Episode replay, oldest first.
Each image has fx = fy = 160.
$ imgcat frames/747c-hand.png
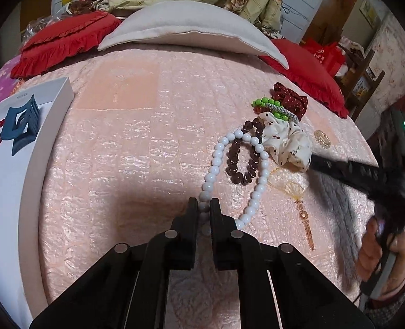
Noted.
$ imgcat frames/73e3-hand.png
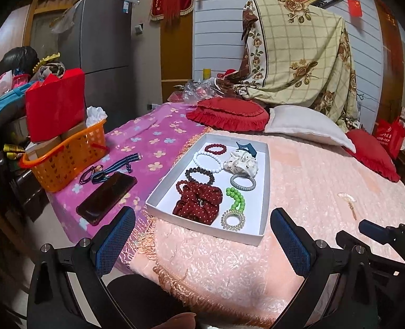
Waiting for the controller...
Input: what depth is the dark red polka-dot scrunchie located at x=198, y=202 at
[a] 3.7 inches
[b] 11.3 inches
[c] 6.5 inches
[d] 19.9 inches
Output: [b] 11.3 inches
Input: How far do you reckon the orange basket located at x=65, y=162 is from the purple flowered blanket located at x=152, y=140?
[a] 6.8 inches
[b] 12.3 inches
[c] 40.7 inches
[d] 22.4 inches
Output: [b] 12.3 inches
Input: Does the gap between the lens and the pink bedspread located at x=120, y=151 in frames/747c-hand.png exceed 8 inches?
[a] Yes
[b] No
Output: [b] No
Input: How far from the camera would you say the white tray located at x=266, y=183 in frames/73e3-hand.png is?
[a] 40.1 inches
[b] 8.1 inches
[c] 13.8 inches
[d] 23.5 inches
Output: [c] 13.8 inches
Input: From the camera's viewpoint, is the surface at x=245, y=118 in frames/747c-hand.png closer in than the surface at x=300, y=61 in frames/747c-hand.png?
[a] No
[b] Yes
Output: [b] Yes
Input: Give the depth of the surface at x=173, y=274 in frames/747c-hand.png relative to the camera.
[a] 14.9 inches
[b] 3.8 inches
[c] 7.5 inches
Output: [b] 3.8 inches
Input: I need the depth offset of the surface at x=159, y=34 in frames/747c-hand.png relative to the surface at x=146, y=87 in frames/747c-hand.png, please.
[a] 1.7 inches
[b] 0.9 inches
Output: [a] 1.7 inches
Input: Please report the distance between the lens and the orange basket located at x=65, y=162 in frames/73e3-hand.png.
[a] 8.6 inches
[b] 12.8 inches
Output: [b] 12.8 inches
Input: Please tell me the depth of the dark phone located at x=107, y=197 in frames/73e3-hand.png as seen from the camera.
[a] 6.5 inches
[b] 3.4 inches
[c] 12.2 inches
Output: [c] 12.2 inches
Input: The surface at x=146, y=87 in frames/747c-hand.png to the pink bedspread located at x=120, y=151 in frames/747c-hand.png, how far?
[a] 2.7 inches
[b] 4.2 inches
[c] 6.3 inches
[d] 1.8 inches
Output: [b] 4.2 inches
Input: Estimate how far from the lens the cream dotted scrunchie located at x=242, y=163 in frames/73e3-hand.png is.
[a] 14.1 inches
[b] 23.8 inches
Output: [a] 14.1 inches
